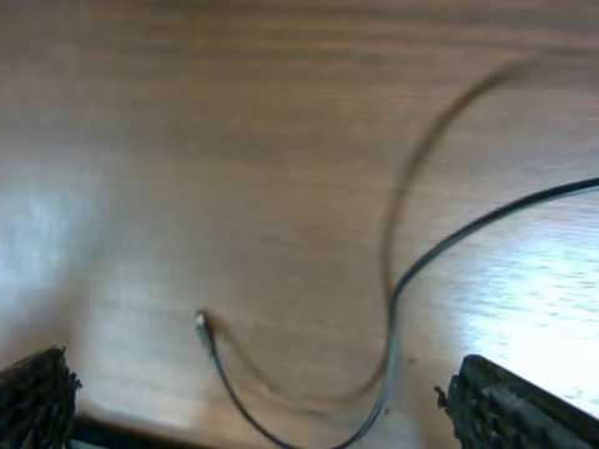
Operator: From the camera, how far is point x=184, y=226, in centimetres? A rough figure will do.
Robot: 27 centimetres
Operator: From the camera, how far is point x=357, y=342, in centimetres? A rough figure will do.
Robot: 28 centimetres
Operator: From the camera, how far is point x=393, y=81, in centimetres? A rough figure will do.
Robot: 21 centimetres
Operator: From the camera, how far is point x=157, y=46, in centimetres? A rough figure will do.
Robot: 22 centimetres
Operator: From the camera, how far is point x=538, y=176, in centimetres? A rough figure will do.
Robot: 22 centimetres
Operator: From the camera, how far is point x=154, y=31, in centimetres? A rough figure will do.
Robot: 22 centimetres
